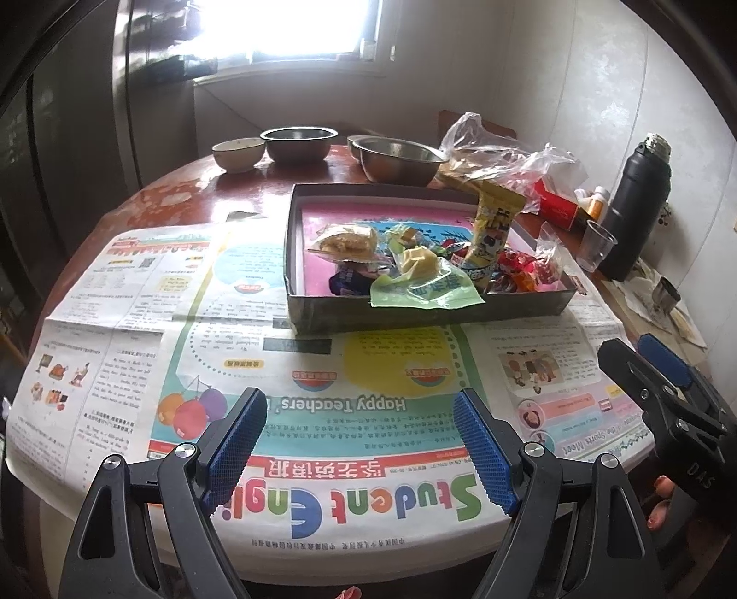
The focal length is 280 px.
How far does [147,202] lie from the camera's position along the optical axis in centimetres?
38.8

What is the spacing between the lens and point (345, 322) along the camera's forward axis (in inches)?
8.57

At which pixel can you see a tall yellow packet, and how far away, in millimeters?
(489, 239), 200 millimeters

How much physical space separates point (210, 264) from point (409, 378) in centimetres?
23.0

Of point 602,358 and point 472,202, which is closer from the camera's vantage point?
point 602,358

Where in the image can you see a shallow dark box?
(429,314)

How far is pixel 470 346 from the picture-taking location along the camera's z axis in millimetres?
233

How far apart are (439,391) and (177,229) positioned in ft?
1.239

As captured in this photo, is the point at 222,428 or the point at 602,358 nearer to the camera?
the point at 222,428

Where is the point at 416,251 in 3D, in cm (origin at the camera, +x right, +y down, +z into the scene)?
(4.3, -5.1, 22.1)

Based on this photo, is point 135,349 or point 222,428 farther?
point 135,349

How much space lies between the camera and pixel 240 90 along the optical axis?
3.013 ft

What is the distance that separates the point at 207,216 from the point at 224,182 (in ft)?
0.480

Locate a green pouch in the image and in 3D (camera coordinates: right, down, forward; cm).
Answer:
(426,290), at (4.7, -1.9, 20.5)

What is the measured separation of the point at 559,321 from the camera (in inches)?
10.67

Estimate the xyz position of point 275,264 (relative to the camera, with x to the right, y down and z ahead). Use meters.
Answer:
(-0.090, -0.053, 0.282)

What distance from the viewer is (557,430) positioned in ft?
0.588

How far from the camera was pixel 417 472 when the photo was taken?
0.156 meters

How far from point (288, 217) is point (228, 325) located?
4.96 inches

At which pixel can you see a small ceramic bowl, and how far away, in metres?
[239, 151], 0.433 metres

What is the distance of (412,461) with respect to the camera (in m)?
0.161
